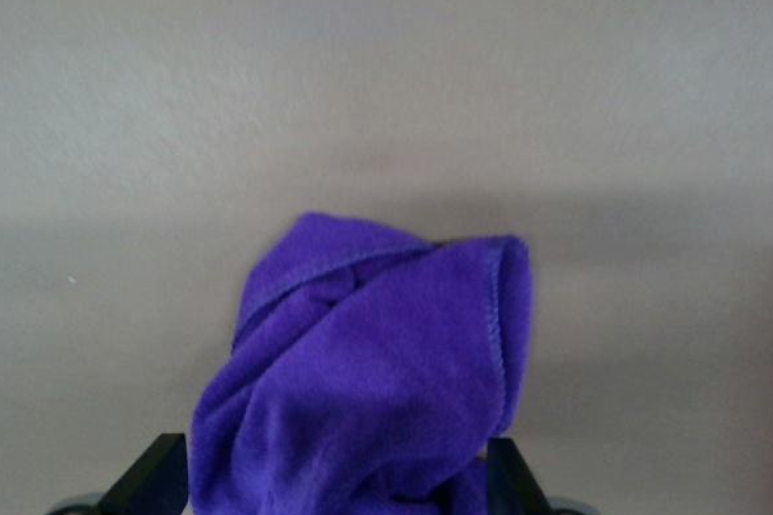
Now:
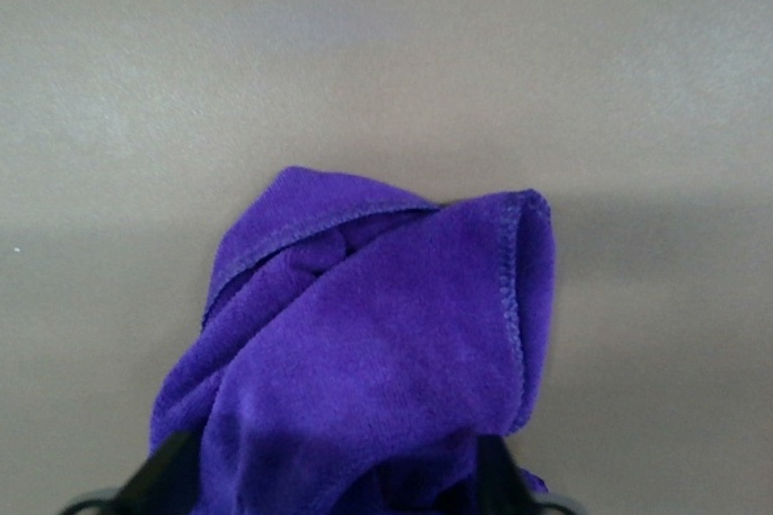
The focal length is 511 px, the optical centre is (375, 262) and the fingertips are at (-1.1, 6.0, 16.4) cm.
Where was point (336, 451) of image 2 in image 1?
[349, 454]
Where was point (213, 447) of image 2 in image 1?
[244, 449]
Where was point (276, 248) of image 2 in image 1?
[297, 284]
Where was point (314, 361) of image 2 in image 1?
[330, 380]
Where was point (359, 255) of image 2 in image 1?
[366, 288]
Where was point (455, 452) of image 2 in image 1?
[446, 454]
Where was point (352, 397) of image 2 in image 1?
[362, 409]
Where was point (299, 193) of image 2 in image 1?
[315, 237]
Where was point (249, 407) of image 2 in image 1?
[276, 417]
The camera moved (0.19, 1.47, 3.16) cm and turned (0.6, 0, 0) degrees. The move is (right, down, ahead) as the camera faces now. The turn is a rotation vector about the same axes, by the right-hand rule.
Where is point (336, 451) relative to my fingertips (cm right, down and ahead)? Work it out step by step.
Match in image 1: (349, 454)
Lens distortion: small
Corrected for the turn = (349, 454) rotated by (-0.6, 0, 0) degrees = (349, 460)
Parallax in x = 349 - 336 = 13 px
Pixels from centre = 349 - 375 = -26 px
Depth = (focal length * move right - pixels from centre * move ahead) / parallax = (511 * 0.19 - (-26) * 3.16) / 13 = (97.09 - (-82.16)) / 13 = 179.25 / 13 = 13.8 cm
Right of the camera = (x - centre x) * depth / focal length = (336 - 375) * 13.8 / 511 = -1.1 cm
Down from the camera = (y - centre y) * depth / focal length = (451 - 262) * 13.8 / 511 = 5.1 cm
From the fingertips = (right, down, depth) - fingertips = (-1.1, 5.1, 13.8) - (-1.1, 6.0, 16.4) = (0.0, -0.9, -2.6) cm
If I closed now, would that point be between the fingertips? maybe
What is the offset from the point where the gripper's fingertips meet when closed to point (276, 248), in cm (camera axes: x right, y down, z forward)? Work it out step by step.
Match in image 1: (297, 284)
Lens distortion: small
Corrected for the turn = (297, 284) rotated by (-0.6, 0, 0) degrees = (297, 289)
Parallax in y = 289 - 248 = 41 px
Pixels from centre = 289 - 262 = 27 px
Depth = (focal length * move down - pixels from centre * move ahead) / parallax = (511 * 1.47 - 27 * 3.16) / 41 = (751.17 - 85.32) / 41 = 665.85 / 41 = 16.2 cm
Right of the camera = (x - centre x) * depth / focal length = (276 - 375) * 16.2 / 511 = -3.1 cm
Down from the camera = (y - centre y) * depth / focal length = (248 - 262) * 16.2 / 511 = -0.4 cm
From the fingertips = (right, down, depth) - fingertips = (-3.1, -0.4, 16.2) - (-1.1, 6.0, 16.4) = (-2.0, -6.4, -0.2) cm
If I closed now, would that point be between the fingertips? no
